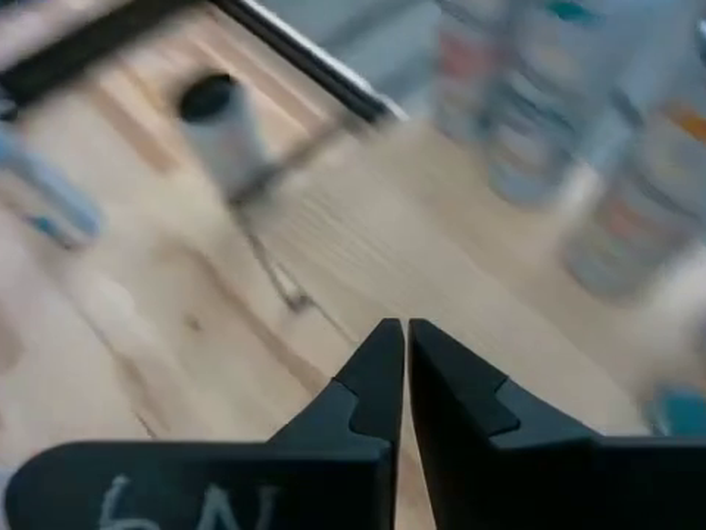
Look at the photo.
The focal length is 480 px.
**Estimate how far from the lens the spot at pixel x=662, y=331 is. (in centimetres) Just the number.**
26.2

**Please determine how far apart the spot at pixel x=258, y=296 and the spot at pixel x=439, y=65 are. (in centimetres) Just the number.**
26.5

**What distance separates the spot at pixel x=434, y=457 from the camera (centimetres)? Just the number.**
8.1

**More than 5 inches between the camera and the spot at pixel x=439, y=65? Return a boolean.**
True

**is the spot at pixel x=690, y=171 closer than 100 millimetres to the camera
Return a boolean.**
False

